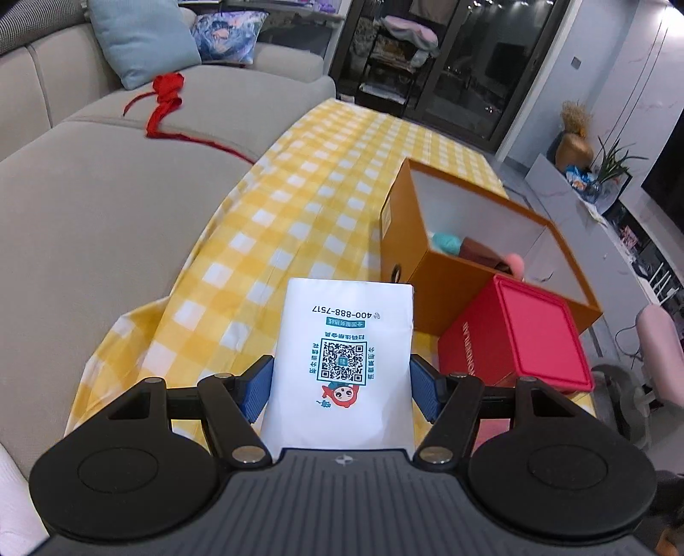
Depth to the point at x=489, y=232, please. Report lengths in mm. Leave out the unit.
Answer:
497
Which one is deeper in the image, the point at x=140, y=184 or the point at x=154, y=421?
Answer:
point at x=140, y=184
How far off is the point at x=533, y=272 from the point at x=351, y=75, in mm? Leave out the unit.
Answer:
2493
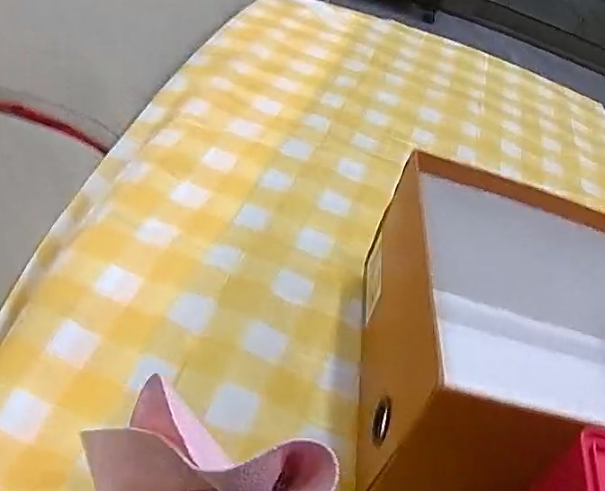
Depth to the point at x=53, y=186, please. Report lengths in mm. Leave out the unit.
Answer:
530
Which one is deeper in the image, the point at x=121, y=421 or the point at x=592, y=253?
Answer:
point at x=592, y=253
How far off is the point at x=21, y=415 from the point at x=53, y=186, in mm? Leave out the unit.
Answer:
243
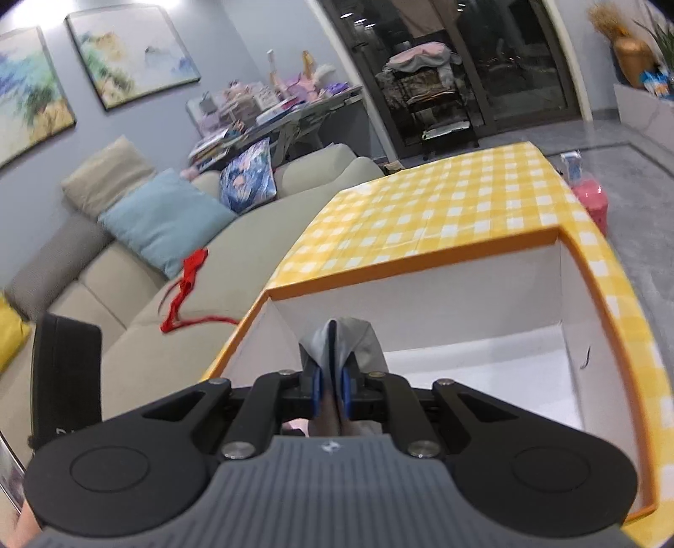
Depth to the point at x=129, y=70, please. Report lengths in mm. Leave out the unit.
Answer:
1170
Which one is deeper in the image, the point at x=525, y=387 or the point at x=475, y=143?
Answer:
point at x=475, y=143
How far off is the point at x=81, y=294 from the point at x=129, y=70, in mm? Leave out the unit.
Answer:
1269
